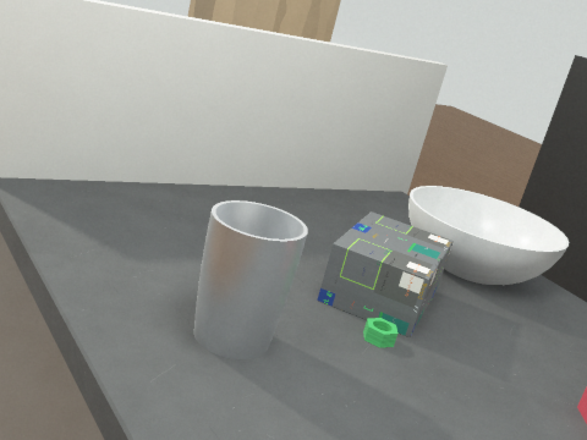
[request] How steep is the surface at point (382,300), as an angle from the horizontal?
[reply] 90°
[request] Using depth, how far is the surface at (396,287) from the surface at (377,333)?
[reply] 4.8 centimetres
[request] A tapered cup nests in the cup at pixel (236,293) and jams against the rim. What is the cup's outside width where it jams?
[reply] 6.6 centimetres
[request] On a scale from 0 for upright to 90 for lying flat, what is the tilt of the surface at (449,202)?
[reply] 18°
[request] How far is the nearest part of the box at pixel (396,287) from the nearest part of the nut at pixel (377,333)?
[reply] 1.1 centimetres
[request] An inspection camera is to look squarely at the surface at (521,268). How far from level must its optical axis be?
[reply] 25°
